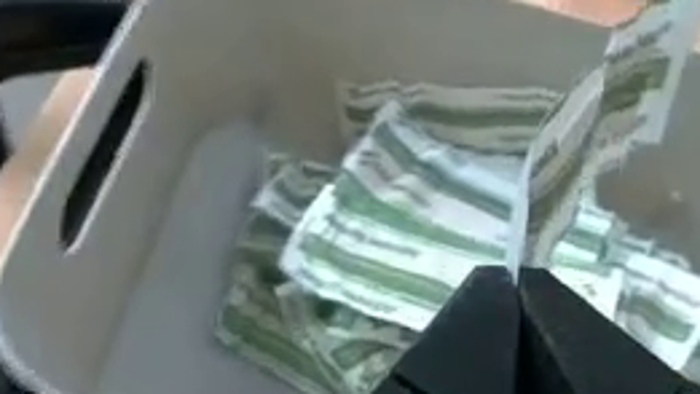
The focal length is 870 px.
- camera depth of point (596, 301): 22.0 cm
- Euclidean distance point (596, 301) to point (274, 103): 12.5 cm
- distance camera to point (623, 79): 12.1 cm
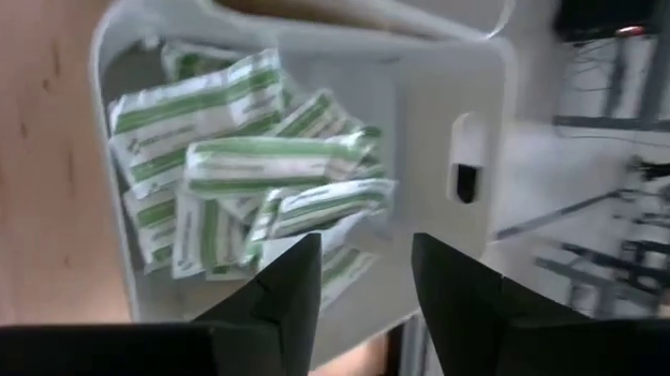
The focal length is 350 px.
- camera depth of point (522, 147): 224.4 cm
- Euclidean distance point (425, 191) to point (55, 171): 20.4 cm
- distance camera to point (83, 198): 15.4 cm
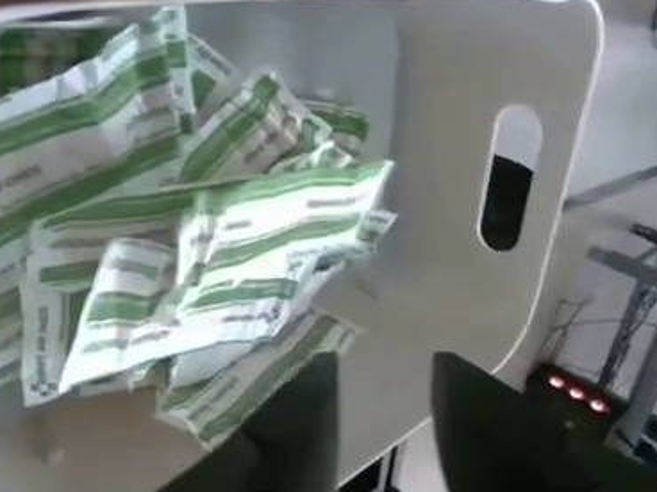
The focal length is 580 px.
- camera depth of point (381, 360): 22.2 cm
- Euclidean distance point (650, 237) to point (245, 56): 377.4 cm
- distance camera to point (650, 237): 341.9 cm
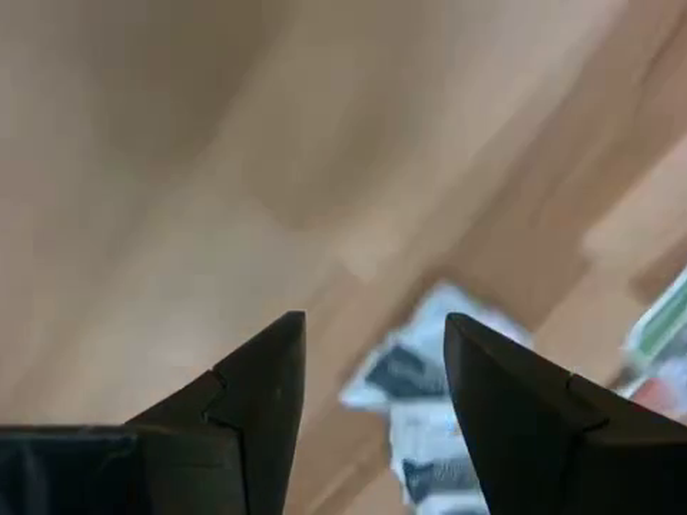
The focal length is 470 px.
- camera depth of point (181, 223): 13.2 cm
- Euclidean distance point (633, 369) to point (181, 223): 15.6 cm
- distance camera to point (504, 434): 7.6 cm
